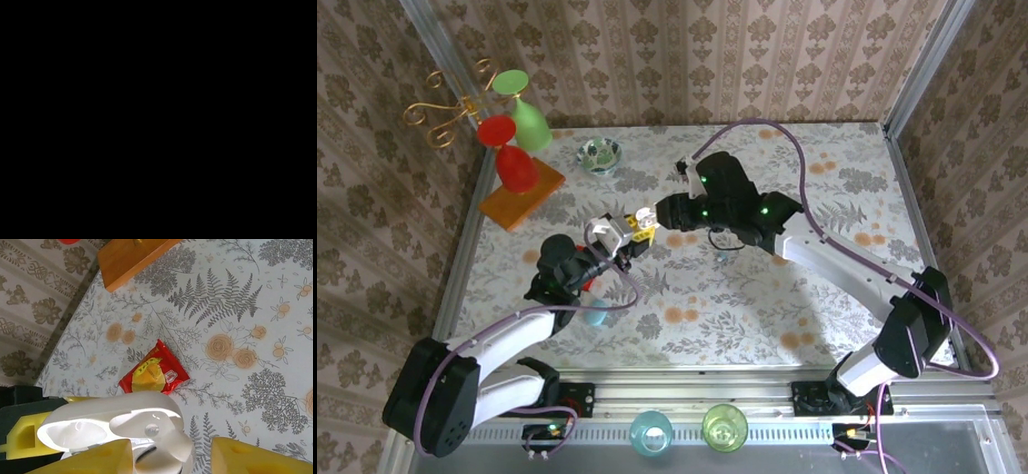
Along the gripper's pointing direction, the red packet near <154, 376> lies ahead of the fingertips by 10.7 inches.
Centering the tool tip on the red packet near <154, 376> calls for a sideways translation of 0.8 inches left.
